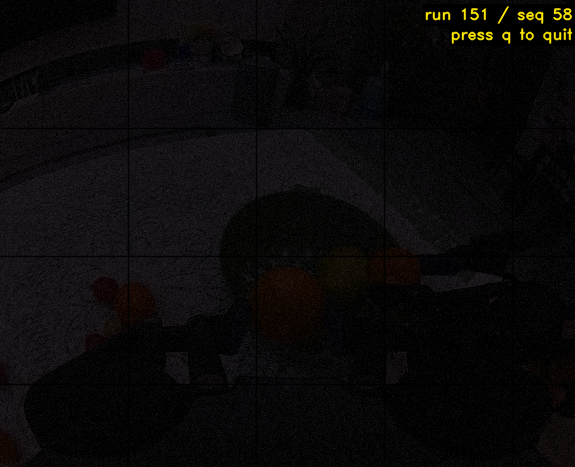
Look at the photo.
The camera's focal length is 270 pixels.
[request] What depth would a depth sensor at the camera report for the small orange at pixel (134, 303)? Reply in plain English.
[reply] Approximately 0.223 metres.
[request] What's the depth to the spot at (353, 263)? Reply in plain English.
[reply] 0.281 metres or so.
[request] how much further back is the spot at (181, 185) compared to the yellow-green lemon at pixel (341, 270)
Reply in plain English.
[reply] Depth difference is 0.127 metres.
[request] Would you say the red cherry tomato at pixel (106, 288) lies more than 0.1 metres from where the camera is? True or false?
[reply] True
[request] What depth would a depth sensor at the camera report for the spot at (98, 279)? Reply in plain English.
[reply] About 0.235 metres from the camera.
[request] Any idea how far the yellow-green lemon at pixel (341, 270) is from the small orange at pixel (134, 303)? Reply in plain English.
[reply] Around 0.212 metres.
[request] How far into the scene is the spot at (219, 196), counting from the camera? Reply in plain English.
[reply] Approximately 0.403 metres.
